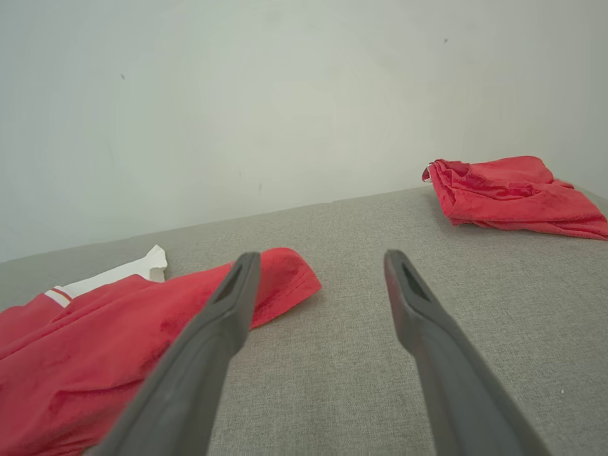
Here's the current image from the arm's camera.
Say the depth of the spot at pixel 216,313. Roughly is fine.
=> 8 cm
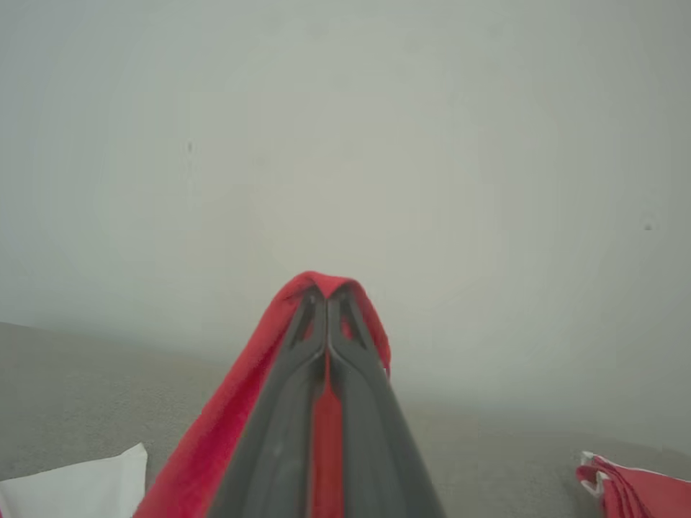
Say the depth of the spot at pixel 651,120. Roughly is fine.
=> 38 cm
